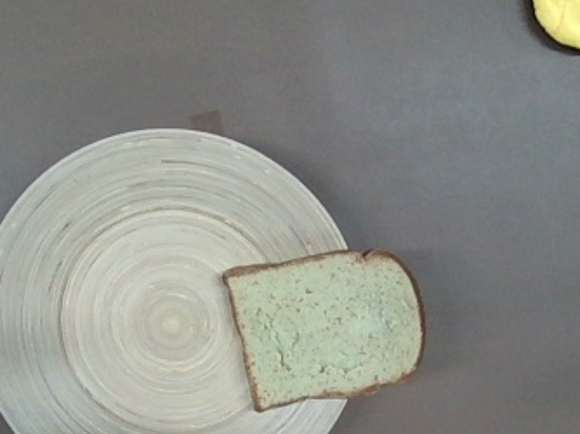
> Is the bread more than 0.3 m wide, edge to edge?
No.
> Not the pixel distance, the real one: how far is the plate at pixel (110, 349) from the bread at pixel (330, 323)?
0.184 m.
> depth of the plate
0.556 m.
